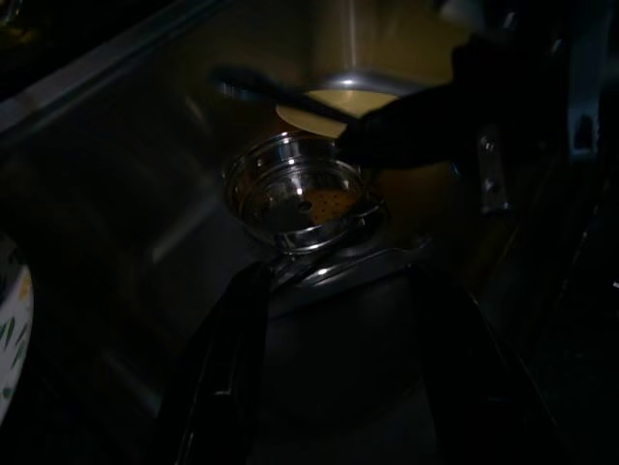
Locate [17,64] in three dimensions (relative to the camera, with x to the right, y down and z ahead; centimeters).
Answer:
(-24.7, -13.7, 32.5)

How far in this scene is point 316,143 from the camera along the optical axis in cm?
46.3

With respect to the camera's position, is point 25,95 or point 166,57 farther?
point 166,57

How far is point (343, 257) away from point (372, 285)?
47 mm

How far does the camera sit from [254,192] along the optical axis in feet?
1.532

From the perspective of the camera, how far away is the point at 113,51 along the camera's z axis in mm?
360

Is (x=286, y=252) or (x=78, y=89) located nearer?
(x=78, y=89)

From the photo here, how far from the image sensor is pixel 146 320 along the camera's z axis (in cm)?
37.5

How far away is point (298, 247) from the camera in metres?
0.425

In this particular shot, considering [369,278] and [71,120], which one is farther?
[369,278]

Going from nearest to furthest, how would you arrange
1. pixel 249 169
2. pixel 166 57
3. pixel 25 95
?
1. pixel 25 95
2. pixel 166 57
3. pixel 249 169

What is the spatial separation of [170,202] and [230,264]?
0.339ft

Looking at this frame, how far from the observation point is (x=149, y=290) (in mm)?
403

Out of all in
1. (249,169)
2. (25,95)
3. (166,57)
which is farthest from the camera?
(249,169)

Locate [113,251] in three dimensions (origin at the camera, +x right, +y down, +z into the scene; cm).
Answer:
(-19.8, 2.3, 38.6)

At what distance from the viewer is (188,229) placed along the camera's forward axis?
18.08 inches

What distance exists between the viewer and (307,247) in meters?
0.426

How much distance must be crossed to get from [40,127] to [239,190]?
198 mm

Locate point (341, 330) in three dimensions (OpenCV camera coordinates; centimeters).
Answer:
(2.9, 9.9, 37.2)

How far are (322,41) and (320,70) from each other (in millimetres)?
42

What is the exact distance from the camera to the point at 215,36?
0.423 m

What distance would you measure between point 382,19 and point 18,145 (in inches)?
16.89

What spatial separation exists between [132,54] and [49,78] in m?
0.076
